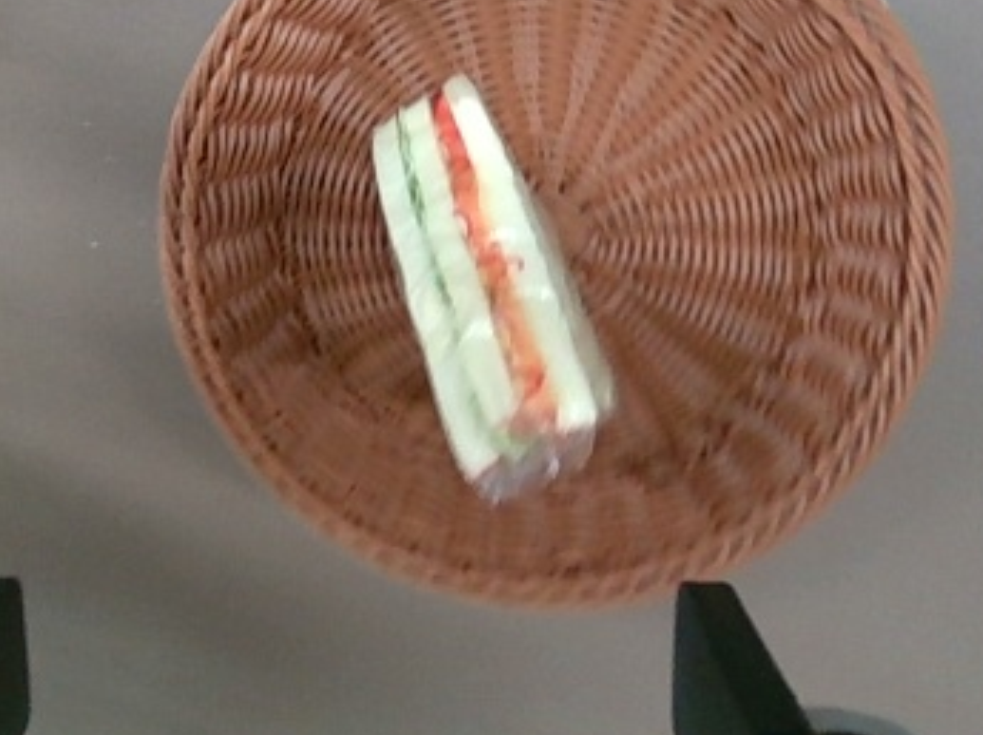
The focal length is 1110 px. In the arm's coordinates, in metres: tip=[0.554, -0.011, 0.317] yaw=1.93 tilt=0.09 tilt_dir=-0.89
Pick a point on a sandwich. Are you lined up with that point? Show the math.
Sandwich: at (494, 292)
Spot straight below the gripper: (455, 272)
Gap right in the image ≈ 0.014 m
Gap up in the image ≈ -0.005 m
Image right, in the arm's axes = (cos(yaw), sin(yaw)) = (cos(1.93), sin(1.93)) = (-0.352, 0.936)
Image up, in the arm's axes = (-sin(yaw), cos(yaw)) = (-0.936, -0.352)
Move = gap right × image right + gap up × image up = 0.014 × (-0.352, 0.936) + (-0.005) × (-0.936, -0.352) = (0.000, 0.015) m
Goal = tip + move = (0.554, -0.011) + (0.000, 0.015) = (0.554, 0.004) m
Length of the move = √(0.000² + 0.015²) = 0.015 m
Lined up (within 0.02 m)? 0.015 < 0.02, so yes
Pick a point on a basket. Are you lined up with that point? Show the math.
Basket: at (779, 115)
Spot straight below the gripper: (455, 272)
Gap right in the image ≈ 0.123 m
Gap up in the image ≈ 0.047 m
Image right, in the arm's axes = (cos(yaw), sin(yaw)) = (cos(1.93), sin(1.93)) = (-0.352, 0.936)
Image up, in the arm's axes = (-sin(yaw), cos(yaw)) = (-0.936, -0.352)
Move = gap right × image right + gap up × image up = 0.123 × (-0.352, 0.936) + 0.047 × (-0.936, -0.352) = (-0.087, 0.099) m
Goal = tip + move = (0.554, -0.011) + (-0.087, 0.099) = (0.467, 0.088) m
Length of the move = √((-0.087)² + 0.099²) = 0.132 m
Lined up (within 0.02 m)? 0.132 ≥ 0.02, so no
